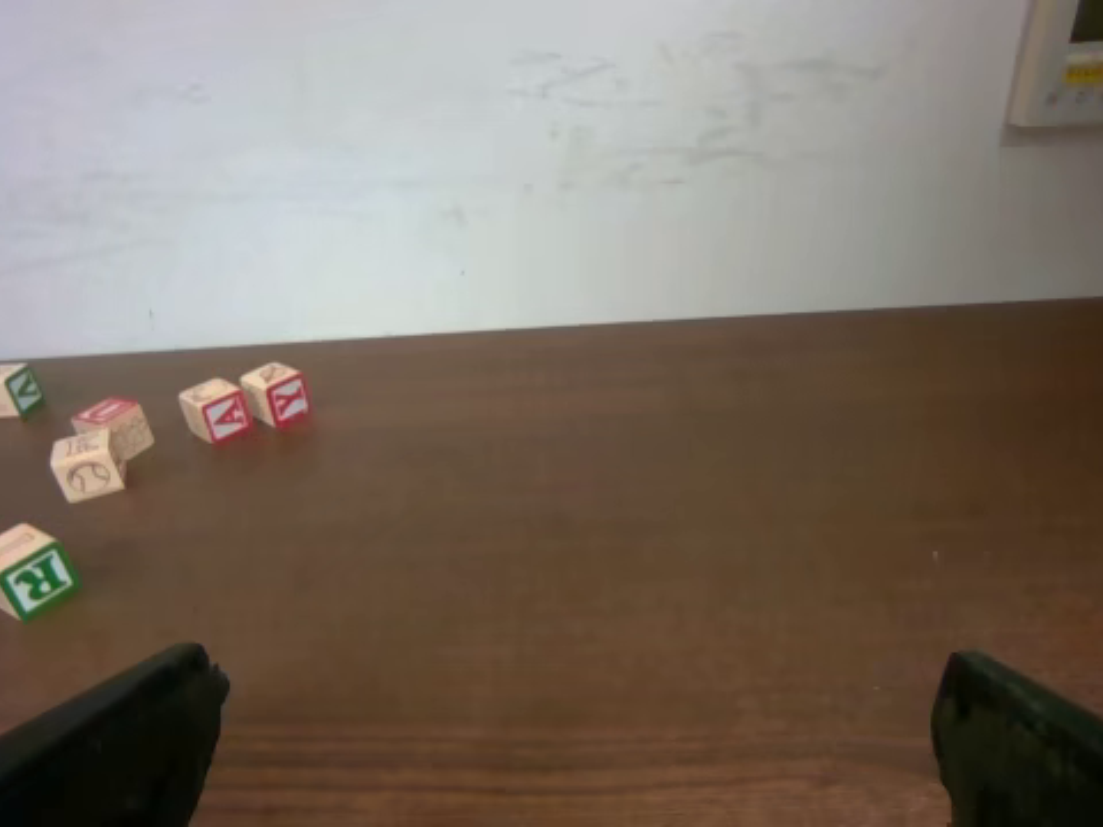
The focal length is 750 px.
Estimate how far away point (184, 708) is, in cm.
8.7
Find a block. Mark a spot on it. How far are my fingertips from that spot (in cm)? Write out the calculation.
Where the fingertips would meet: at (570, 684), depth ≈ 9.5 cm
Block: at (19, 566), depth ≈ 34.7 cm
Forward = object depth − fingertip depth = 34.7 − 9.5 = 25.2 cm
Right of the fingertips ≈ -26.0 cm
Down from the fingertips ≈ 3.8 cm
Straight-line distance = √(forward² + right² + down²) = √(25.2² + (-26.0)² + 3.8²) = 36.4 cm
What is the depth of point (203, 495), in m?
0.441
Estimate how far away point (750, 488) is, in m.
0.416
